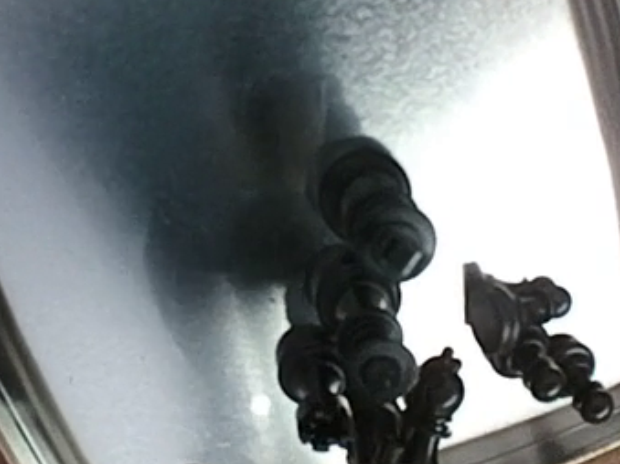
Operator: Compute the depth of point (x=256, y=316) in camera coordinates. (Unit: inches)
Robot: 5.4in.
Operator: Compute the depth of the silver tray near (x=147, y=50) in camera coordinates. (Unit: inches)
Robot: 4.7in.
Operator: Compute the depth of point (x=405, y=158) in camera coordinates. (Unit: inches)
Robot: 5.1in.
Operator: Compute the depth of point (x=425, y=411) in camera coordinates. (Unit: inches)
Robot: 5.4in.
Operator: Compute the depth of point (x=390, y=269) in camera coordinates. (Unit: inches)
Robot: 4.7in.
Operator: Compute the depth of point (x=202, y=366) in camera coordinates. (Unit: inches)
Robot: 5.5in.
